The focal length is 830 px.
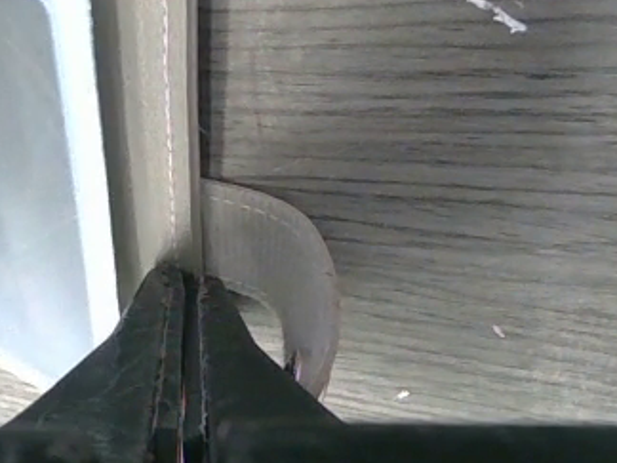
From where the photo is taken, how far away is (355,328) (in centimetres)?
14.3

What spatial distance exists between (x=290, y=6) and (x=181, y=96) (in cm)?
2.1

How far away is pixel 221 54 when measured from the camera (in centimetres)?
12.2

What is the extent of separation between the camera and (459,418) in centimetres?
14.6

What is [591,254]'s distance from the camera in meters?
0.12

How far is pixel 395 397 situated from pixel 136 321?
55 millimetres

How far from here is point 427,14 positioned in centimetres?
10.9

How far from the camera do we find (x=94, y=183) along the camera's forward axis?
0.427 feet

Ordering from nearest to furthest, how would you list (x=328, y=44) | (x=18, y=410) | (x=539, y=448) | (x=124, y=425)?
(x=539, y=448) → (x=124, y=425) → (x=328, y=44) → (x=18, y=410)

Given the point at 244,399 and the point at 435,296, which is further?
the point at 435,296

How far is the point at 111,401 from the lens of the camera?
86 mm

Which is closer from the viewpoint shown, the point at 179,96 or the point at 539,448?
the point at 539,448

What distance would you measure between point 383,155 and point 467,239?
0.058 feet

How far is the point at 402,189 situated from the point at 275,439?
0.304ft

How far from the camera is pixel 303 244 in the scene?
13.5cm

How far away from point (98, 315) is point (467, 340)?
2.56 inches

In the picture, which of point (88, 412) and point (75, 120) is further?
point (75, 120)

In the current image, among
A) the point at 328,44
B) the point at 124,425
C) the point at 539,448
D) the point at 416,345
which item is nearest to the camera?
the point at 539,448

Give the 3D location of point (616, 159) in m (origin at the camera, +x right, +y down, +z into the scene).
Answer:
(0.039, -0.009, 0.112)

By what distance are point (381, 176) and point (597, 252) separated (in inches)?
1.23

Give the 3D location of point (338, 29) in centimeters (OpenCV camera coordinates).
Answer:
(0.4, -2.8, 11.4)

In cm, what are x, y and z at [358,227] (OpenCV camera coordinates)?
(0.7, -0.1, 13.1)

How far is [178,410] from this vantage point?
0.09 meters
